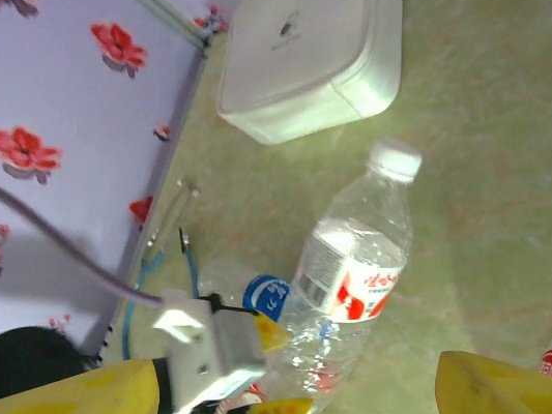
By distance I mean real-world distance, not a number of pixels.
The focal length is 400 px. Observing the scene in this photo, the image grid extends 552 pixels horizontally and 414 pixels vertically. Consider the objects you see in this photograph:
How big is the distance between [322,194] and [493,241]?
8.82 inches

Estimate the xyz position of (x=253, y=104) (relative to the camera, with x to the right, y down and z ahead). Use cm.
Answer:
(-3.1, -14.0, 55.5)

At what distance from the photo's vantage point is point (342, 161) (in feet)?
1.775

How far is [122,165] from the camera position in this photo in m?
0.845

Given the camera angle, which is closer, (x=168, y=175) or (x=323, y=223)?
(x=323, y=223)

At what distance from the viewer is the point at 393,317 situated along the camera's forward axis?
16.84 inches

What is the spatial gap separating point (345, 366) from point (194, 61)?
2.682ft

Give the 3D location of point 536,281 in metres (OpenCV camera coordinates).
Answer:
(0.237, 0.067, 0.354)

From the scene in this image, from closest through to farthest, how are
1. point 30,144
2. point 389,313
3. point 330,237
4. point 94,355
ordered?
point 330,237 < point 389,313 < point 30,144 < point 94,355

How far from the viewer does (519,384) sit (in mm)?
70

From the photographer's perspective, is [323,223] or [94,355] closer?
[323,223]

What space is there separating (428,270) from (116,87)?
0.697 metres

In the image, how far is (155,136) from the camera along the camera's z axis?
2.929 ft

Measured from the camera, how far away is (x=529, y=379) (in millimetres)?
72

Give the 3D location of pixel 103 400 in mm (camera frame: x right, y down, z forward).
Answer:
(-31, 34, 71)

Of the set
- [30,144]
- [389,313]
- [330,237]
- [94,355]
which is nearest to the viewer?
[330,237]

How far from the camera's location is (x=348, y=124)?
0.555 m

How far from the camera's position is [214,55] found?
33.46 inches

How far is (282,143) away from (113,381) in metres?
0.566

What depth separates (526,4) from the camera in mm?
446

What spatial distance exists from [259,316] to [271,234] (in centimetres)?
25.1

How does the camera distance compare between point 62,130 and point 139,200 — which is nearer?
point 62,130

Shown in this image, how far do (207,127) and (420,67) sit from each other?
1.355ft
